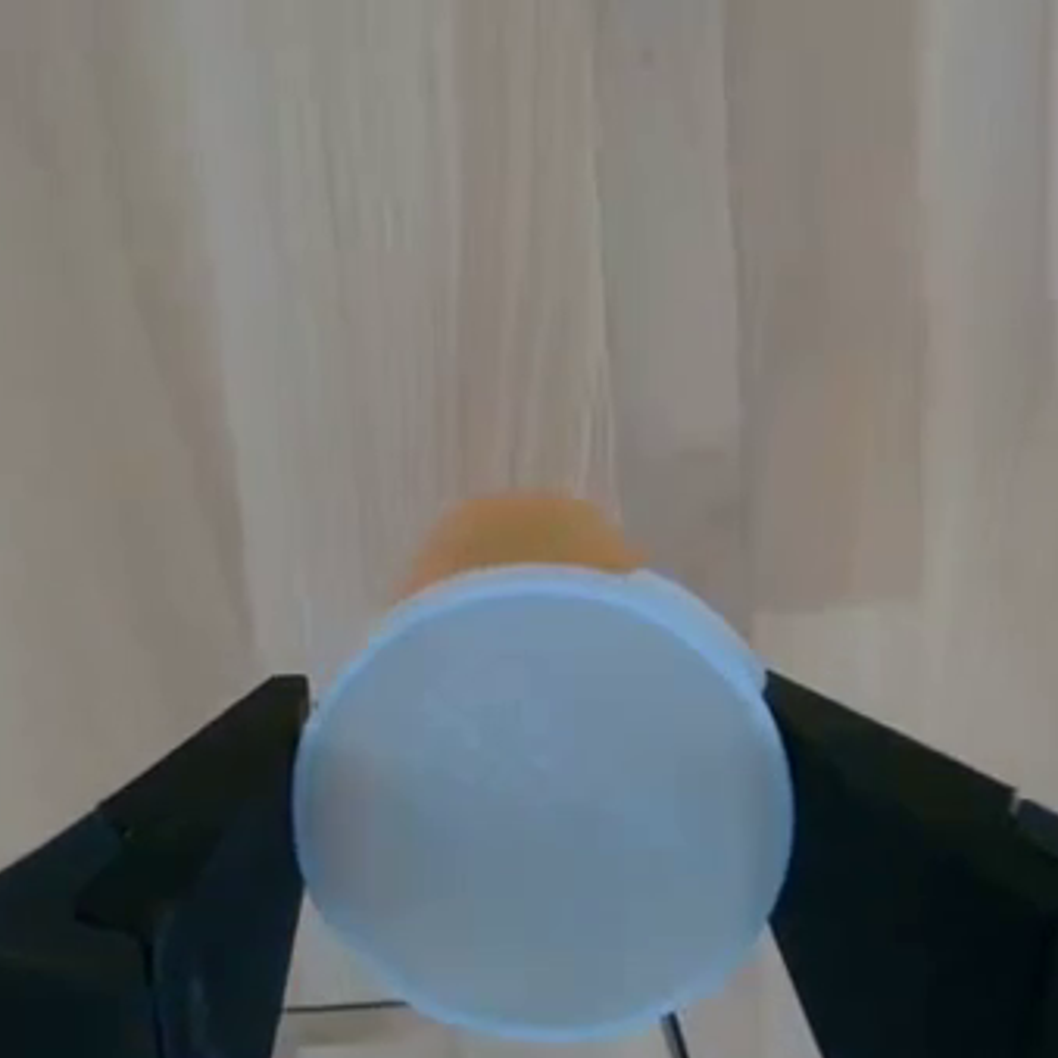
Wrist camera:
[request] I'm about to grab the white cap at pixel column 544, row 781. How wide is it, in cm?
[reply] That'd be about 4.3 cm.
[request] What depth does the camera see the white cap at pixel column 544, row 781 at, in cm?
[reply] The camera is 8.7 cm from the white cap at pixel column 544, row 781.
